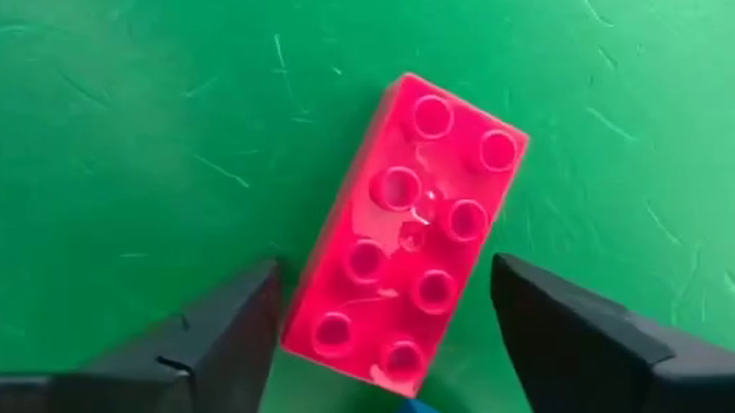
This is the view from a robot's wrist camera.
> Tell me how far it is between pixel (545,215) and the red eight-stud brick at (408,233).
Roughly 5.2 cm.
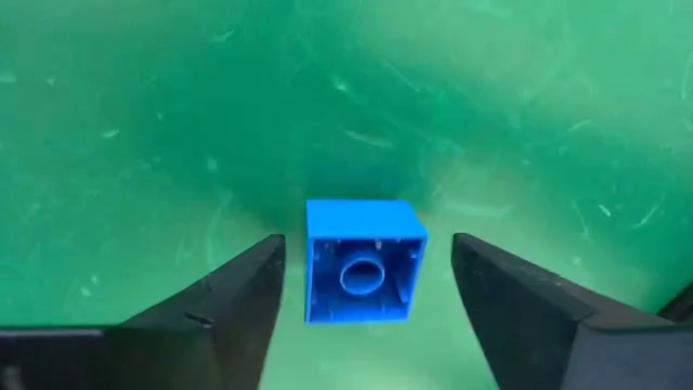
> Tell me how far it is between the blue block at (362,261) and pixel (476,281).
Roughly 3.1 cm.
